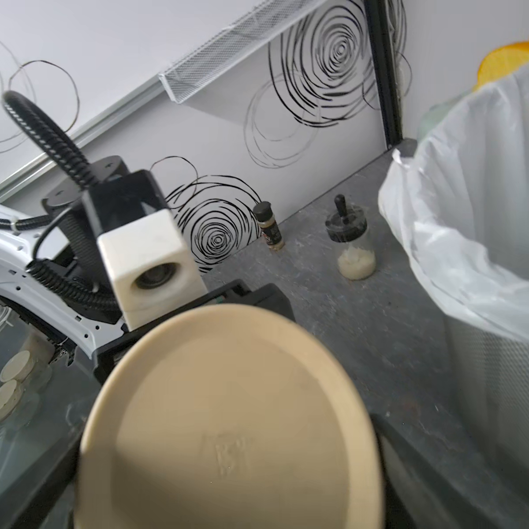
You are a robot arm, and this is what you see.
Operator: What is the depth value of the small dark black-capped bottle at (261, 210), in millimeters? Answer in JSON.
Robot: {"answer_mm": 637}
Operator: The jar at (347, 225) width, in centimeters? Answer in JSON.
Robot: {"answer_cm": 5.4}
